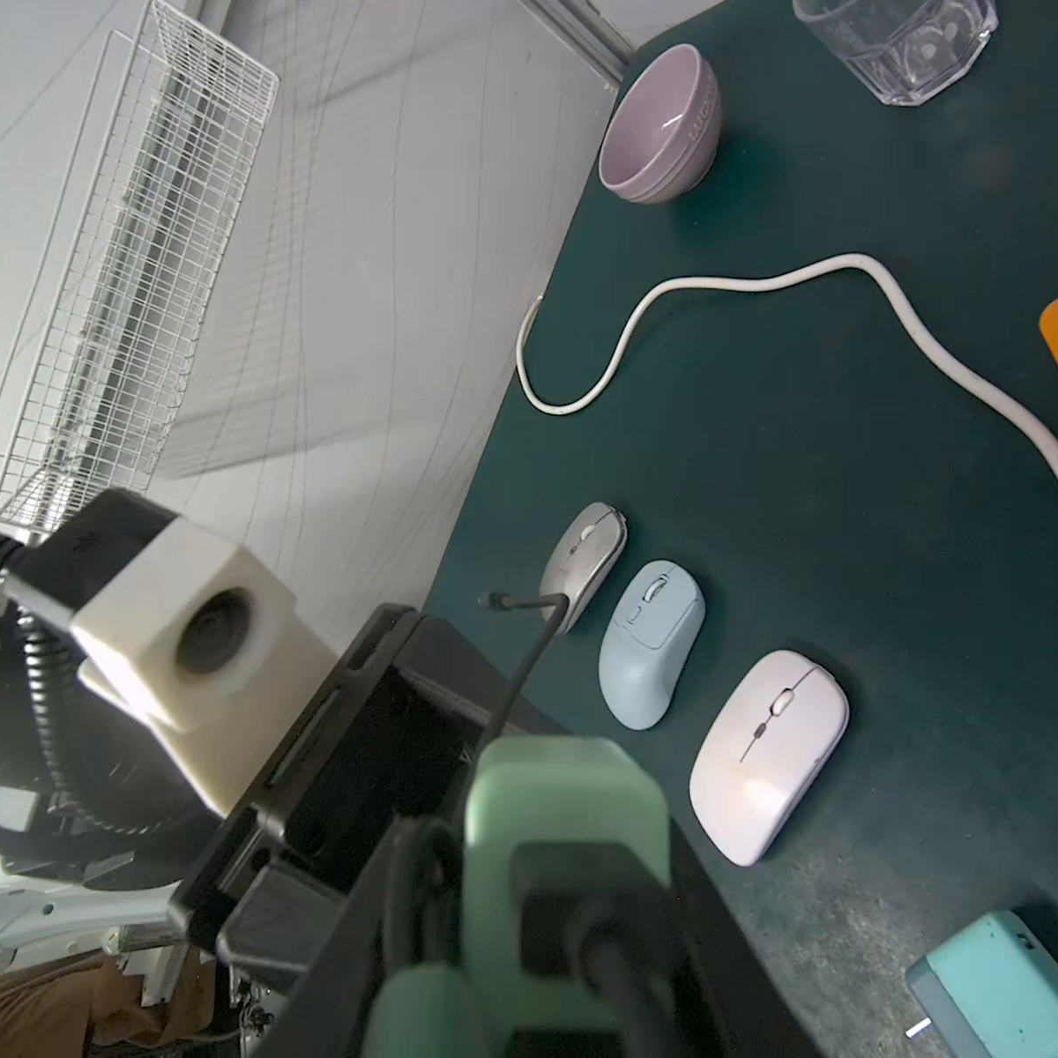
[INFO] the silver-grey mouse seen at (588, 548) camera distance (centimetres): 48.1
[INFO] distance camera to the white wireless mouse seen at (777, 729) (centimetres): 31.6
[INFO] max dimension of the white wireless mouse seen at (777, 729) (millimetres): 108
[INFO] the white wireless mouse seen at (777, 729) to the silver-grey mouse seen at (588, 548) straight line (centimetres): 20.1
